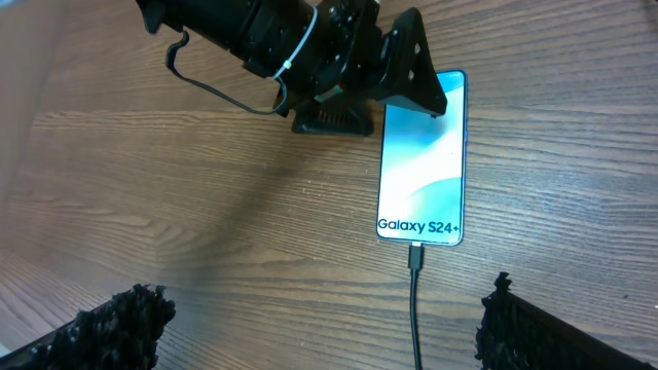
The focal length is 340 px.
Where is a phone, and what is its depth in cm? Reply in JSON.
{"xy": [424, 144], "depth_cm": 30.4}
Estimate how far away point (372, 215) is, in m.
0.321
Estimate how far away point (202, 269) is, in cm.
40.5
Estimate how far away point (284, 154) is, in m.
0.384
